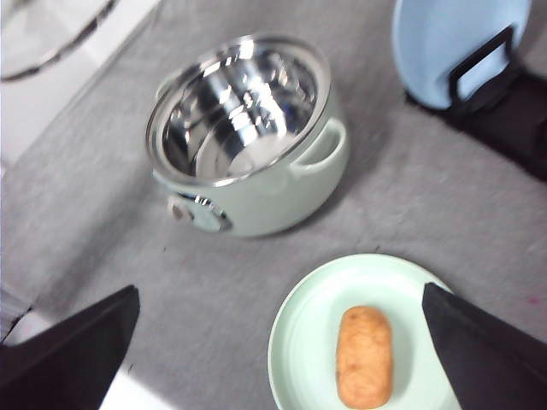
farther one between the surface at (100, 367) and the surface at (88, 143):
surface at (88, 143)
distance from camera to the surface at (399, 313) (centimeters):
39.9
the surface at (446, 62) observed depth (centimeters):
49.0
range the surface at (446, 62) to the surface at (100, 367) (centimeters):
51.8
